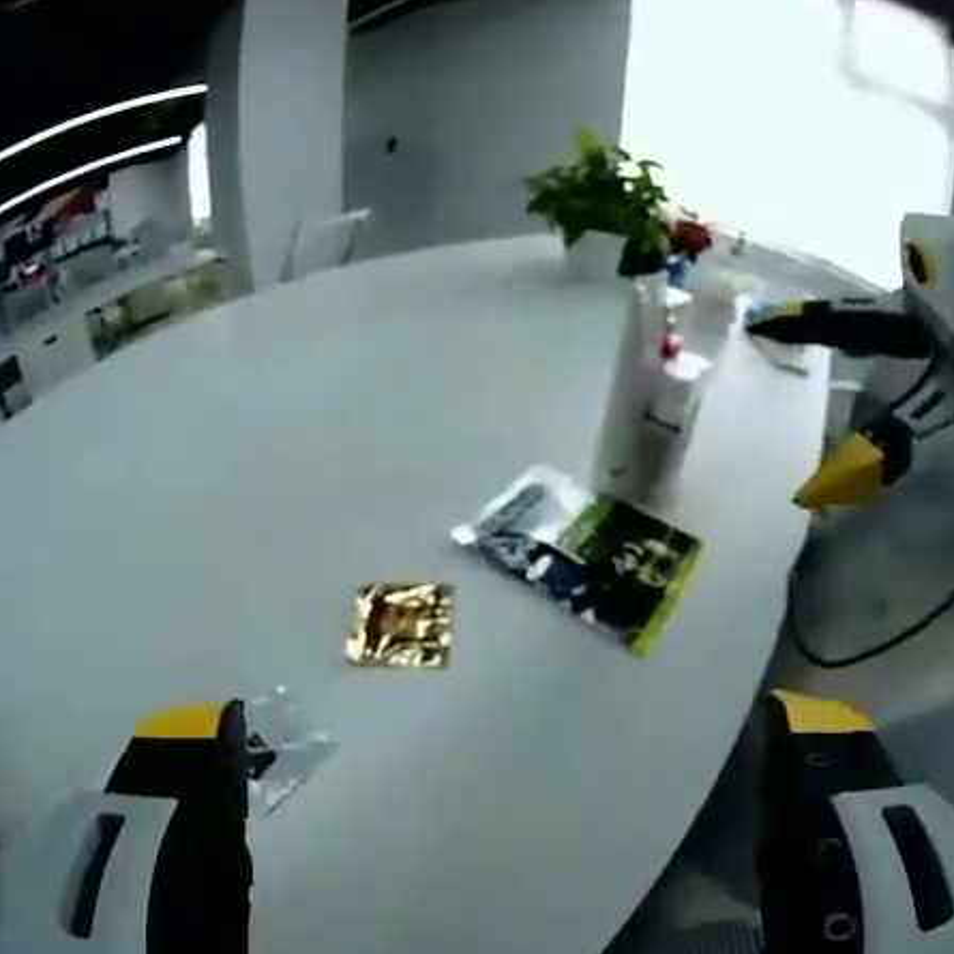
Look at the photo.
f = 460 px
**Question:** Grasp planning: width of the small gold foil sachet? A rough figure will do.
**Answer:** Around 6 cm, I'd say.

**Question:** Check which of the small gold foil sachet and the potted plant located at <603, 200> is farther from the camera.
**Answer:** The potted plant lies farther out.

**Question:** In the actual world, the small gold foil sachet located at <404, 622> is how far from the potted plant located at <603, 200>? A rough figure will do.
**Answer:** 97 cm

